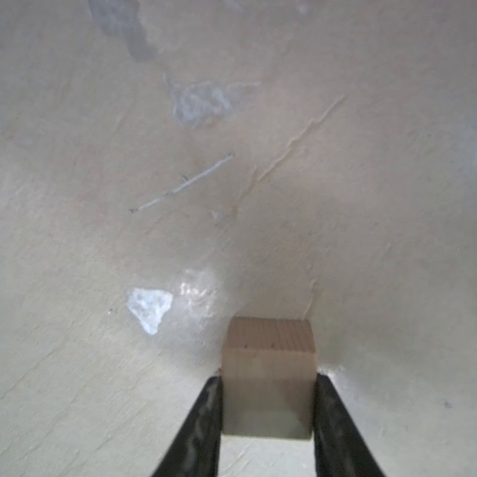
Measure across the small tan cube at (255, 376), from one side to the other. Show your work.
True span ≈ 2.9 cm
Opposite edges: (221, 375), (315, 380)
Span in pixels = √((315 − 221)² + (380 − 375)²) = 94 px
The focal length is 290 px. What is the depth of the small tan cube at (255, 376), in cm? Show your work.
Depth = focal length × true span / span in pixels = 290 × 2.9 / 94 = 8.9 cm
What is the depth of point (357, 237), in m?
0.098
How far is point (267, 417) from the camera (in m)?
0.091
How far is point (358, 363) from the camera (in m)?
0.107
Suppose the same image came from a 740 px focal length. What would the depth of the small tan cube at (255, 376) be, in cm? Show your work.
Depth = focal length × true span / span in pixels = 740 × 2.9 / 94 = 22.8 cm
